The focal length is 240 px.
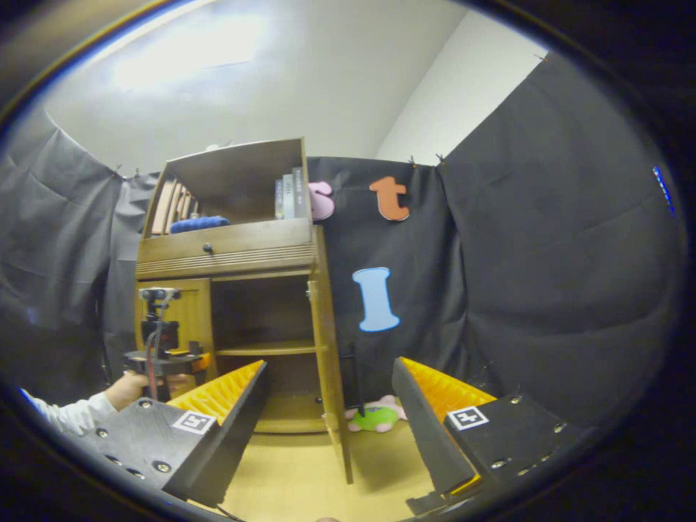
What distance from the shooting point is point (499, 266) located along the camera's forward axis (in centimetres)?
81.8

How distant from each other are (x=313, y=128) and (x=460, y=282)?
220.6 centimetres

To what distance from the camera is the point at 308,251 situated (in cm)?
58.1

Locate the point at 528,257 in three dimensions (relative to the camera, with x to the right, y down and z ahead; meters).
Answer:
(0.677, -0.020, 0.676)

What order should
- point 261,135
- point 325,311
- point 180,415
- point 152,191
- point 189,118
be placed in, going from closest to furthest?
1. point 180,415
2. point 325,311
3. point 152,191
4. point 189,118
5. point 261,135

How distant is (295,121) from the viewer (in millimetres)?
1934

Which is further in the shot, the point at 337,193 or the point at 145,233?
the point at 337,193

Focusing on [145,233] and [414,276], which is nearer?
[145,233]

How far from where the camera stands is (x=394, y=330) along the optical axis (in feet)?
3.099

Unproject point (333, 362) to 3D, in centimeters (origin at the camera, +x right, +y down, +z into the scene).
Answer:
(-1.8, 14.7, 26.8)

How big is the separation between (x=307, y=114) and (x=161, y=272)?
2209 mm

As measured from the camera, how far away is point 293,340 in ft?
2.630

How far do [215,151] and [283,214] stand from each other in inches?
16.75

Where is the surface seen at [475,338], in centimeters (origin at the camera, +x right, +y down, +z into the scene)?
(59.6, 40.4, 90.6)

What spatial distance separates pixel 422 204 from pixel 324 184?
536 mm

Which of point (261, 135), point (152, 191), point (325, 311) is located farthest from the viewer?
point (261, 135)

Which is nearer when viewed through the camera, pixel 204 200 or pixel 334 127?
pixel 204 200

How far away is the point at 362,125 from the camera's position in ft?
7.008

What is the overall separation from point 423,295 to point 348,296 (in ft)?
1.114

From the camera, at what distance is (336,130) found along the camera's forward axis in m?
2.181

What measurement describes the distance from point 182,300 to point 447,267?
1.096m

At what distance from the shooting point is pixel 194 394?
3.28 inches

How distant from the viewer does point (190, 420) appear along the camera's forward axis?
0.055 meters
